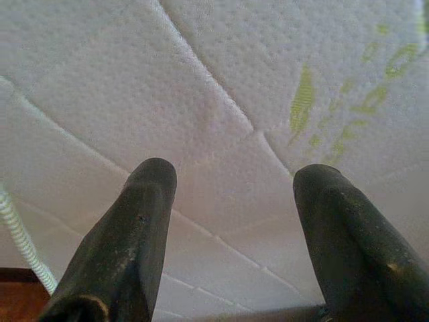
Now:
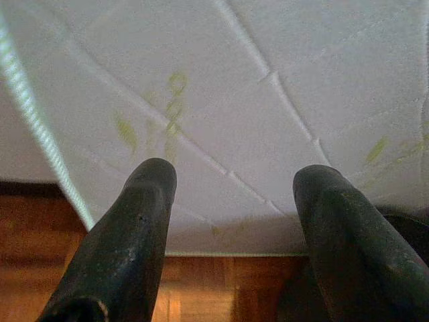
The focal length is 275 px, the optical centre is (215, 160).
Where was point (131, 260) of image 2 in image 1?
on the gripper
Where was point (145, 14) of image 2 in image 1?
hidden
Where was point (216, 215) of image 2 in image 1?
[215, 311]
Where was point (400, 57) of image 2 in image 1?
hidden
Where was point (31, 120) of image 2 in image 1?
hidden
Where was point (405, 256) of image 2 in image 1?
on the gripper
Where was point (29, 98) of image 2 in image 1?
hidden
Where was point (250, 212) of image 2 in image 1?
[244, 310]
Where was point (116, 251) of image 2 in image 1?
on the gripper
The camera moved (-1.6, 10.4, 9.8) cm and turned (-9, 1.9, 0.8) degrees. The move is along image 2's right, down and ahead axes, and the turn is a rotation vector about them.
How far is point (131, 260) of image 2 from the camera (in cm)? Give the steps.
Same point in image 1: it moves with the camera, so can't triangulate
Depth ≈ 5.8 cm
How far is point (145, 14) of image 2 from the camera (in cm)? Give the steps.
Same point in image 1: hidden, so can't triangulate
Depth ≈ 15.6 cm
